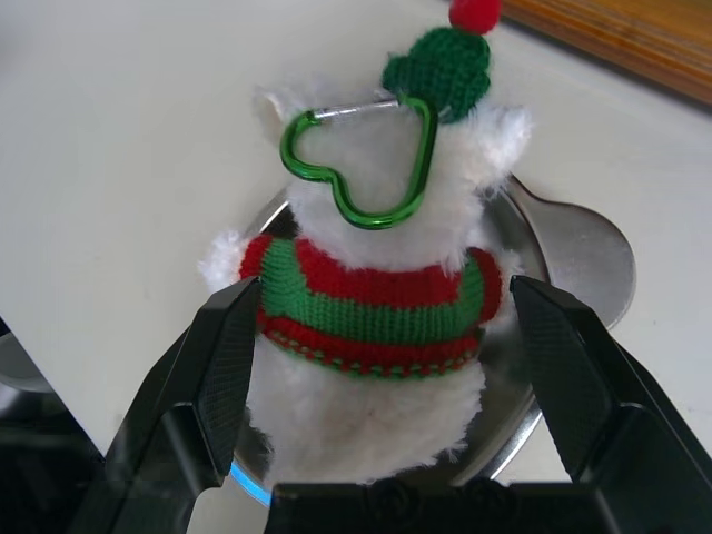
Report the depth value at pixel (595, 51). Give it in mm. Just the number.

176

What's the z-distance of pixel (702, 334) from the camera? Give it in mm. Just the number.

142

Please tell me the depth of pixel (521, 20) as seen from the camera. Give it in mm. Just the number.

188

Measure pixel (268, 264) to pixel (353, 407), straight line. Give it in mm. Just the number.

48

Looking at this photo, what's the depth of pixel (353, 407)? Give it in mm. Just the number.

123

